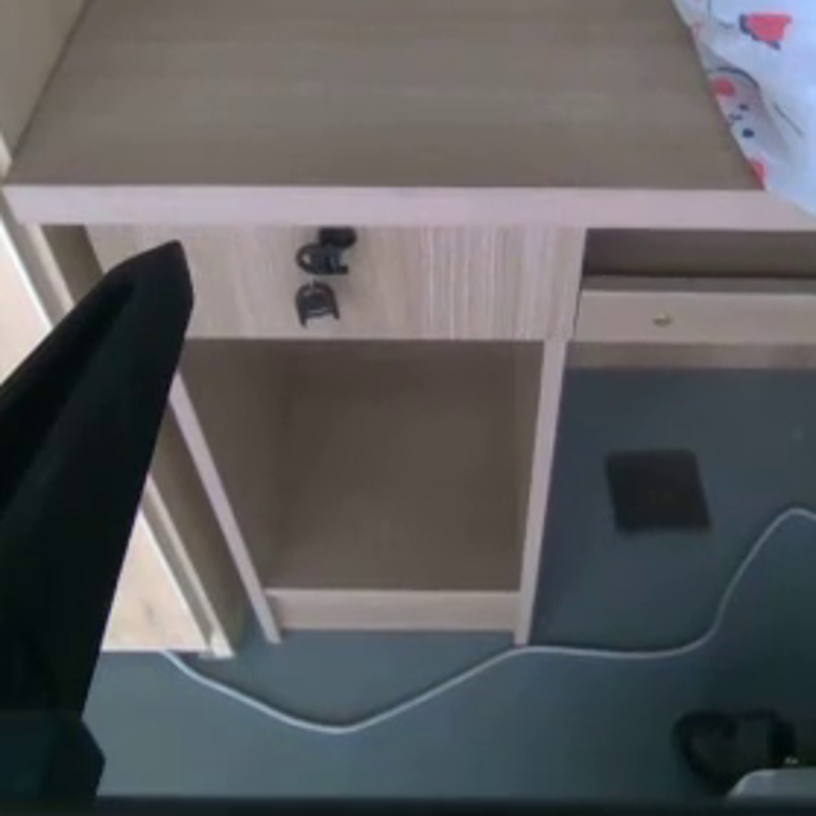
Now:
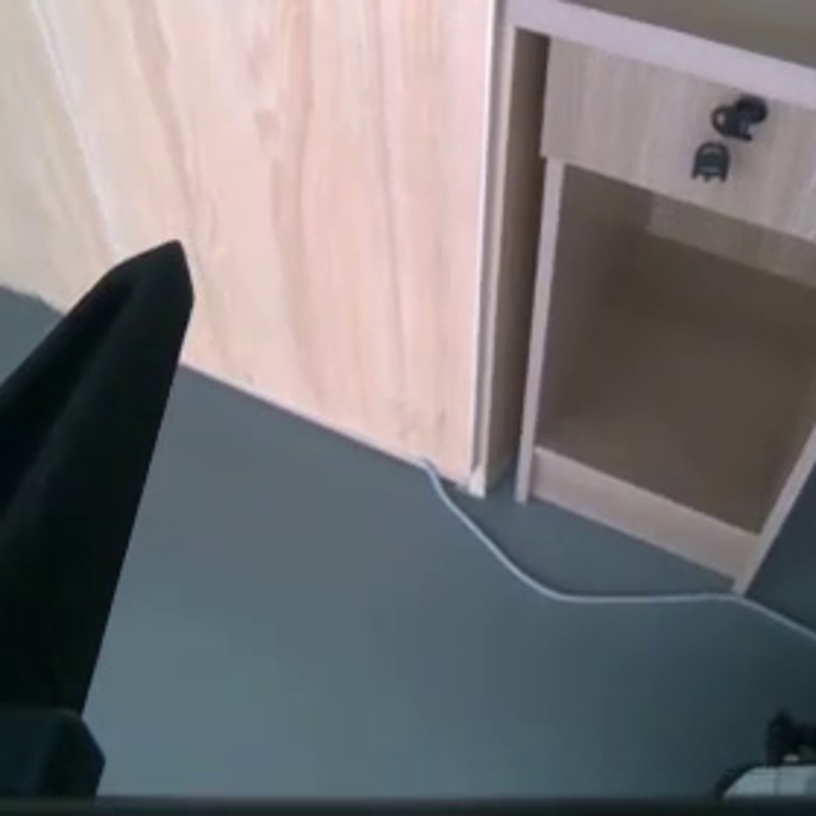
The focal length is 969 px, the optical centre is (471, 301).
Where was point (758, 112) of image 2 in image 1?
[347, 239]
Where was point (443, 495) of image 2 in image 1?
[188, 671]
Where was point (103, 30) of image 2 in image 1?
out of view
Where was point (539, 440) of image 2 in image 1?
[266, 583]
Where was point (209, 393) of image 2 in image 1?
out of view
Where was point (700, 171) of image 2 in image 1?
[308, 314]
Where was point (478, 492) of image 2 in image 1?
[225, 653]
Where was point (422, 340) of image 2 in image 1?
hidden
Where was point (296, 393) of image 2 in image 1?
out of view
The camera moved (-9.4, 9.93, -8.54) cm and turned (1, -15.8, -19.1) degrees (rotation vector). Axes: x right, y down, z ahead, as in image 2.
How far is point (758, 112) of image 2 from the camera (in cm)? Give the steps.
In image 1: (347, 239)
Lens distortion: small
With the camera's turn undone = (347, 239) rotated by (-1, 15.8, 19.1) degrees = (636, 263)
Shift in y = 263 - 112 = 151 px
Pixels from centre = 263 - 301 = -38 px
Depth = (focal length * move down - pixels from centre * move ahead) / shift = (969 * 9.93 - (-38) * (-8.54)) / 151 = (9622.17 - 324.52) / 151 = 9297.65 / 151 = 61.6 cm
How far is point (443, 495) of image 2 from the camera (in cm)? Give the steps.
In image 1: (188, 671)
Lens distortion: small
With the camera's turn undone = (188, 671) rotated by (-1, 15.8, 19.1) degrees = (356, 604)
Shift in y = 604 - 495 = 109 px
Pixels from centre = 604 - 301 = 303 px
Depth = (focal length * move down - pixels from centre * move ahead) / shift = (969 * 9.93 - 303 * (-8.54)) / 109 = (9622.17 - (-2587.62)) / 109 = 12209.79 / 109 = 112.0 cm
